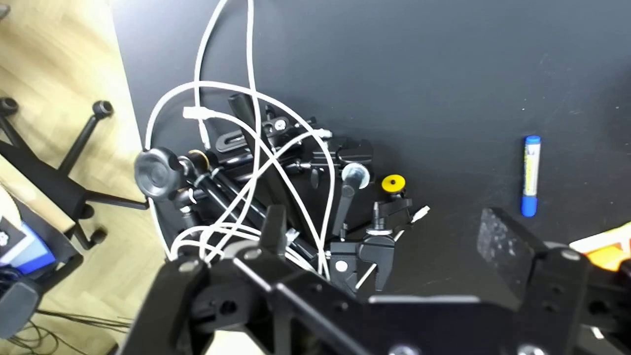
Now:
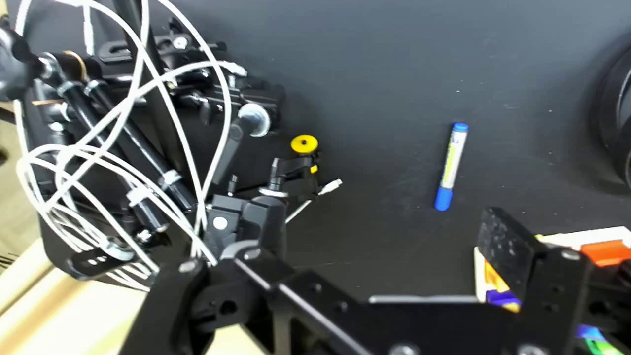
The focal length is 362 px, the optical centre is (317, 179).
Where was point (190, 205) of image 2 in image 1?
[312, 255]
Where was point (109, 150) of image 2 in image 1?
[242, 222]
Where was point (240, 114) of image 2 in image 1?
[344, 173]
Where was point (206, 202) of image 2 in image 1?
[325, 250]
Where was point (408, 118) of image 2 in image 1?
[481, 141]
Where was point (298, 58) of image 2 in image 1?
[374, 112]
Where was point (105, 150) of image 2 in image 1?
[240, 223]
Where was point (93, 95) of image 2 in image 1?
[216, 179]
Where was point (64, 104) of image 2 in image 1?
[190, 190]
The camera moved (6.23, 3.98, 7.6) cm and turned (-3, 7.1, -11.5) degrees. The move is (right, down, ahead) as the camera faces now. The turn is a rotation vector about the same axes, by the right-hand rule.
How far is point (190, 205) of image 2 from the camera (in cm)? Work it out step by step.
In image 1: (312, 255)
Lens distortion: small
Without the rotation = (312, 255) rotated by (3, -7.1, 11.5) degrees = (254, 229)
Parallax in x = 254 - 190 = 64 px
Pixels from centre = 254 - 317 = -63 px
Depth = (focal length × move right - pixels from centre × move ahead) / parallax = (362 × 6.23 - (-63) × 7.6) / 64 = (2255.26 - (-478.8)) / 64 = 2734.06 / 64 = 42.7 cm
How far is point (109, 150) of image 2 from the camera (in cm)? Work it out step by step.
In image 1: (242, 222)
Lens distortion: small
Without the rotation = (242, 222) rotated by (3, -7.1, 11.5) degrees = (189, 183)
Parallax in x = 189 - 109 = 80 px
Pixels from centre = 189 - 317 = -128 px
Depth = (focal length × move right - pixels from centre × move ahead) / parallax = (362 × 6.23 - (-128) × 7.6) / 80 = (2255.26 - (-972.8)) / 80 = 3228.06 / 80 = 40.4 cm
